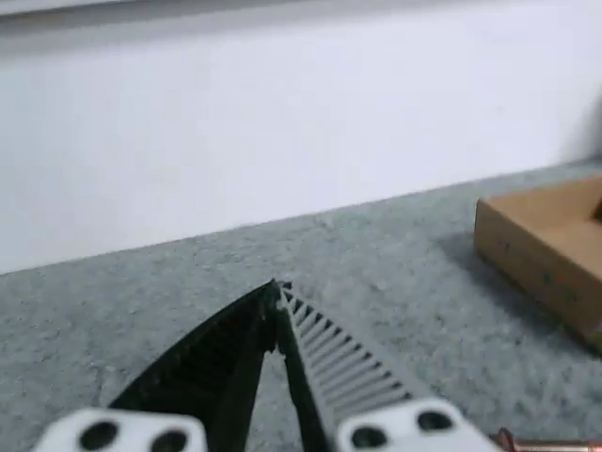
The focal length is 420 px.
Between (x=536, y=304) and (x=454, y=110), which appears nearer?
(x=536, y=304)

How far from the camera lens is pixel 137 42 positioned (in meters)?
0.379

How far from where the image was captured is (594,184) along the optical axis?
0.377 m

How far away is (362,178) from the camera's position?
0.479 meters

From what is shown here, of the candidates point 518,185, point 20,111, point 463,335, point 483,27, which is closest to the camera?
point 463,335

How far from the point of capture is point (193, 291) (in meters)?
0.371

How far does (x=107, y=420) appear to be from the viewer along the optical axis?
0.072 m

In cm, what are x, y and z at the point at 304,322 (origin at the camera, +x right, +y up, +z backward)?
(0.1, -2.4, -10.7)

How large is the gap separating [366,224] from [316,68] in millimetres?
164

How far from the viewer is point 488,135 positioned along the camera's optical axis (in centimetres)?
49.0

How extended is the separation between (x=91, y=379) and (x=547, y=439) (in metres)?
0.279

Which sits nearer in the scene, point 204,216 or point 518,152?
point 204,216

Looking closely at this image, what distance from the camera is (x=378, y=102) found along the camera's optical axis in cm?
44.7

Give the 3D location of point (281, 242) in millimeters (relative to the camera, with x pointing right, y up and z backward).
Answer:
(-19, -16, -431)

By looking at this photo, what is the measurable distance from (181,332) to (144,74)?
0.773 ft

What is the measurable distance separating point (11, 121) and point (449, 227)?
1.379ft

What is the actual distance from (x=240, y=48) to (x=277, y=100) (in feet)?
0.193

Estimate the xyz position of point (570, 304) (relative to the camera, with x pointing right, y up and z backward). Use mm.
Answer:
(175, -51, -277)

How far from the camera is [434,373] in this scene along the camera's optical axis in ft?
0.861

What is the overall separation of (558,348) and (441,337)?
0.229 ft

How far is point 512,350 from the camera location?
27.1 centimetres

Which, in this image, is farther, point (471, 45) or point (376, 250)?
point (471, 45)

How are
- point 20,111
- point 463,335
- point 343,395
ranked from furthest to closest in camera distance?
point 20,111, point 463,335, point 343,395
